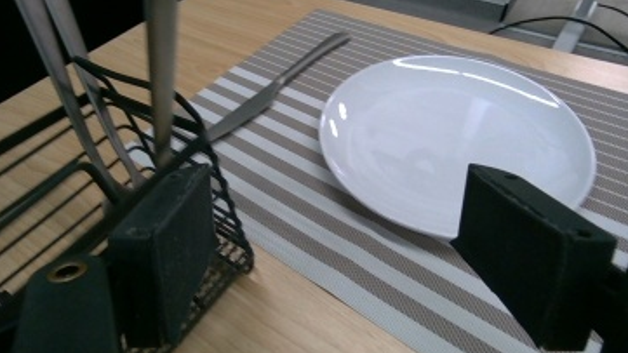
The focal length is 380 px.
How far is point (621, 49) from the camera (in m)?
1.424
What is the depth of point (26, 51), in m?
1.138
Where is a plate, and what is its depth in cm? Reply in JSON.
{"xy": [458, 136], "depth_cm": 30.7}
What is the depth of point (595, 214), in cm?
25.5
